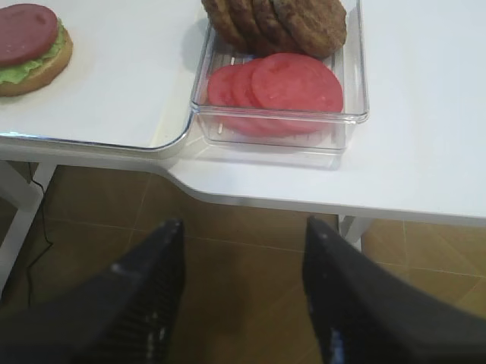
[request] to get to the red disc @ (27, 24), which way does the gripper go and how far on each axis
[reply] 20.6 cm left / 6.7 cm up / 28.0 cm forward.
